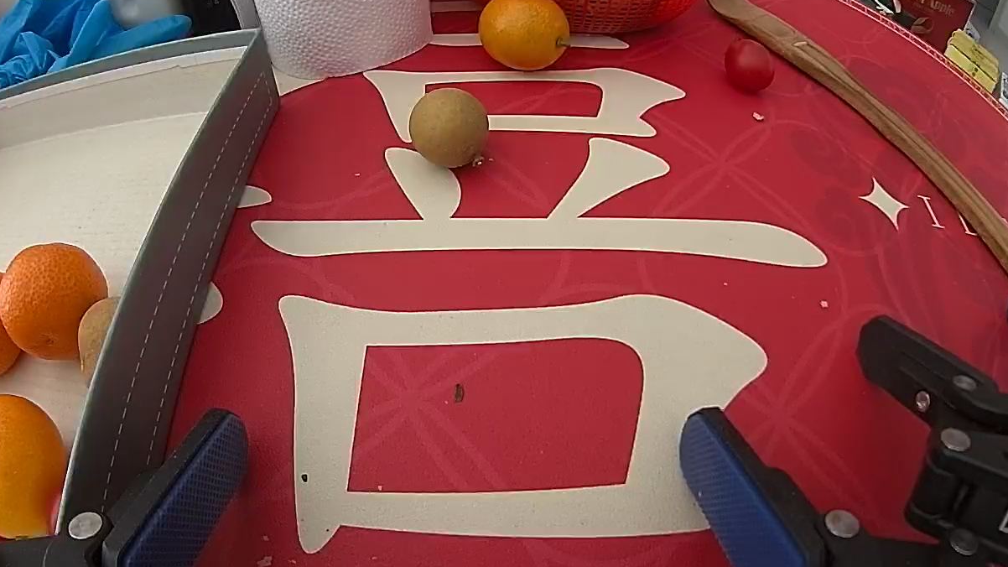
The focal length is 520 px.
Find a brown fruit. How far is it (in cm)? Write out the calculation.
Position in the image: (448, 127)
Edge pixels: (448, 86), (448, 169)
Size in the image = 169 − 86 = 83 px
Physical size ≈ 2.6 cm
Distance = focal length × physical size / size in the image = 520 × 2.6 / 83 = 16.3 cm
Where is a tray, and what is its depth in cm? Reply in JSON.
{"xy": [56, 165], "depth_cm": 18.2}
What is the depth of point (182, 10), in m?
0.22
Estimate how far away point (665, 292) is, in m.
0.14
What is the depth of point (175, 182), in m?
0.12
